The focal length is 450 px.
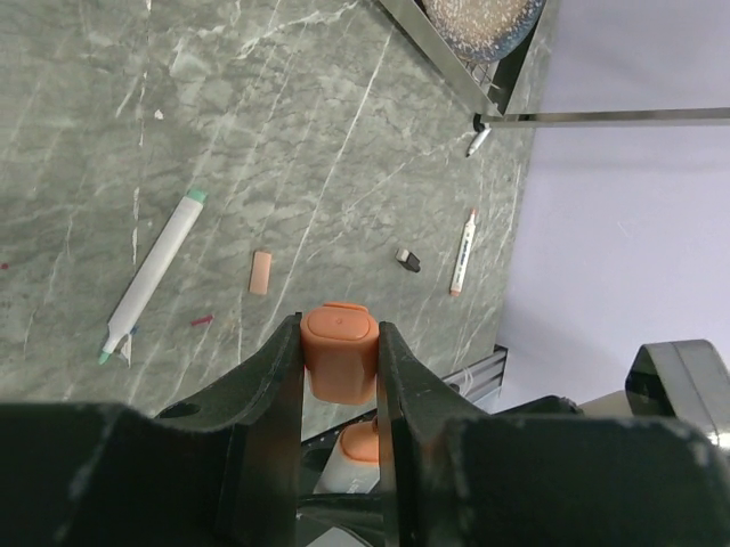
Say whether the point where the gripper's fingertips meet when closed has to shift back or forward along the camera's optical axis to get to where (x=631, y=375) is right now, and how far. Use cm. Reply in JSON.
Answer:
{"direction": "forward", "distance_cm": 3.9}

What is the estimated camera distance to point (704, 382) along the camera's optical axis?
15.5 cm

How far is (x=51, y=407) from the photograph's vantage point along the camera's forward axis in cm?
3.4

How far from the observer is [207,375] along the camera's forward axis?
12.27 inches

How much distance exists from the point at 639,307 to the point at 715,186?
0.19 metres

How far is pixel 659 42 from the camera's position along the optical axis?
0.63 meters

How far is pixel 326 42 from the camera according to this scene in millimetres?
330

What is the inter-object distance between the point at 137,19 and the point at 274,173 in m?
0.12

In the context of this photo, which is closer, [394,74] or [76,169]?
[76,169]

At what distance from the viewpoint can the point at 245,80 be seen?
0.28 m

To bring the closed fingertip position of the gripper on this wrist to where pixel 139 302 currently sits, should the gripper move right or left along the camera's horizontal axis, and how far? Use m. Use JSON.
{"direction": "left", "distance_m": 0.122}

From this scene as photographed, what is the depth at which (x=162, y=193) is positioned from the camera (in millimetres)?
260

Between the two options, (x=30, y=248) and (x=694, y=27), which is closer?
(x=30, y=248)

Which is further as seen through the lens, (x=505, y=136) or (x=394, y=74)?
(x=505, y=136)

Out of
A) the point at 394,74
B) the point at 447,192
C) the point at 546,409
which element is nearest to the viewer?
the point at 546,409

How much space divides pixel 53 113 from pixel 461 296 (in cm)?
49.3

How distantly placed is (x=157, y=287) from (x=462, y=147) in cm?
38.0

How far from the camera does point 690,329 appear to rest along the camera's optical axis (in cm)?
61.9

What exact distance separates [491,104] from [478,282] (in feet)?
0.82

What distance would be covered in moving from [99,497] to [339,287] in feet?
1.20

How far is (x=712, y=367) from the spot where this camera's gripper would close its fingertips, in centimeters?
13.1

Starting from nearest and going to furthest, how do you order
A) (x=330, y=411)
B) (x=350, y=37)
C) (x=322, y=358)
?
(x=322, y=358) < (x=350, y=37) < (x=330, y=411)

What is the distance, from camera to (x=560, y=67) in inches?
27.89

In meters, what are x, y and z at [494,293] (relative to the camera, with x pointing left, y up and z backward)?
(-0.203, -0.026, -0.694)

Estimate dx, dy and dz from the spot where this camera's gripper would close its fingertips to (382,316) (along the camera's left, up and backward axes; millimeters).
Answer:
(-26, -24, -317)

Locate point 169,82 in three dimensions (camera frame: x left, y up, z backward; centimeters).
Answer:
(10.9, 10.9, -24.9)

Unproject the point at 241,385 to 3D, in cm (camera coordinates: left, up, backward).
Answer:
(2.4, -2.2, -8.9)
